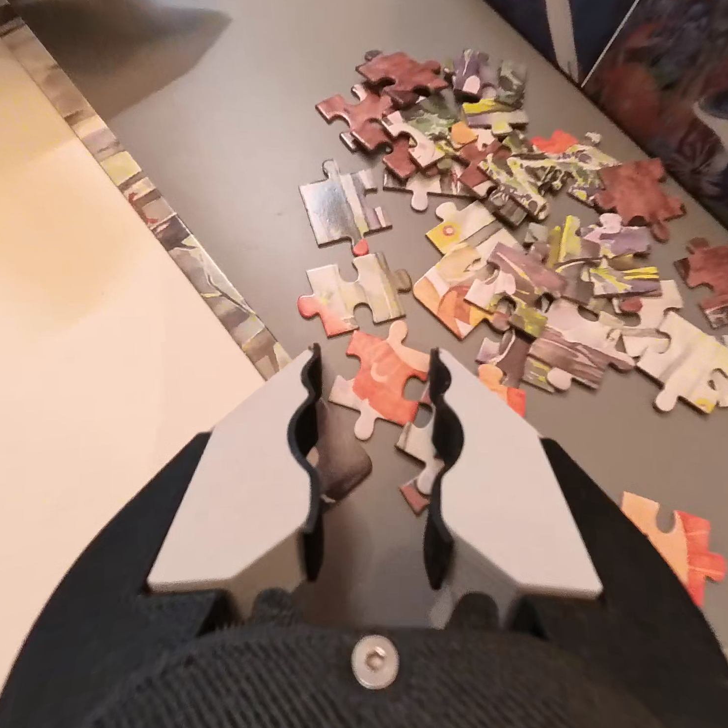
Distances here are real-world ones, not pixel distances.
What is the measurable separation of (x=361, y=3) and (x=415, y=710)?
0.290m

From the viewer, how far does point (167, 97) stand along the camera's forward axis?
0.649 feet

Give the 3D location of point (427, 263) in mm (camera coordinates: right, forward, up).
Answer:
(29, 176, 43)

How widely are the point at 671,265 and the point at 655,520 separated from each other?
11.4cm

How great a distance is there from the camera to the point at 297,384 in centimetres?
11.0

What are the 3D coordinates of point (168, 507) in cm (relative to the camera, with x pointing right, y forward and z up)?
(-3.6, 7.4, -2.7)

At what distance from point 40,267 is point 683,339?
0.876ft

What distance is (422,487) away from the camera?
14.3 centimetres

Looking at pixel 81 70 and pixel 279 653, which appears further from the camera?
pixel 81 70

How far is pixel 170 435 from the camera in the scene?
5.86 inches

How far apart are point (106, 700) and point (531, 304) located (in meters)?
0.169

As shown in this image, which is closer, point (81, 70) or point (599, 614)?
point (599, 614)

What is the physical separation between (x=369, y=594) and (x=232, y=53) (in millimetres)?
252

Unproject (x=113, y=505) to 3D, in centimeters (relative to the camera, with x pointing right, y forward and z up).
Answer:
(-8.8, 14.1, -5.1)

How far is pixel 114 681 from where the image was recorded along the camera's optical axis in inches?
1.97

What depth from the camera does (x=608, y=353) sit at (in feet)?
0.532

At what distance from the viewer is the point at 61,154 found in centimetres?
18.5

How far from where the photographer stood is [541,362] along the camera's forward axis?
161mm

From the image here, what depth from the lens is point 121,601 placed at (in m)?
0.059

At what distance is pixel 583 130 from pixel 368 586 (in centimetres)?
23.0
